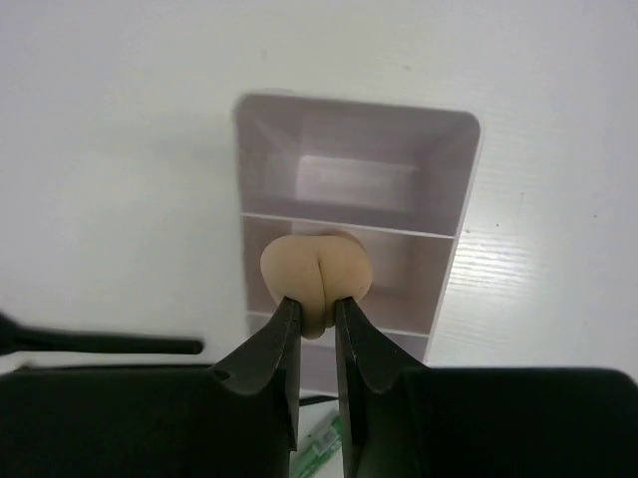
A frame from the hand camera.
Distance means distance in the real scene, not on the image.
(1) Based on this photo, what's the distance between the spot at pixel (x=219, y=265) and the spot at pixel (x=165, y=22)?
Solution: About 18.1 cm
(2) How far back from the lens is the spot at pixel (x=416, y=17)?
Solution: About 26.6 cm
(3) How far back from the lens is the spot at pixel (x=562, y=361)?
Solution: About 27.5 cm
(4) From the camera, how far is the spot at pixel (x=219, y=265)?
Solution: About 29.2 cm
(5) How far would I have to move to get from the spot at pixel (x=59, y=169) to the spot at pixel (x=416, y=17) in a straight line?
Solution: About 28.6 cm
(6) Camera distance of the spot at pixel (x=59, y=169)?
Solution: About 29.8 cm
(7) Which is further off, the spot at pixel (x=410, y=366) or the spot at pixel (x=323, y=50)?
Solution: The spot at pixel (x=323, y=50)
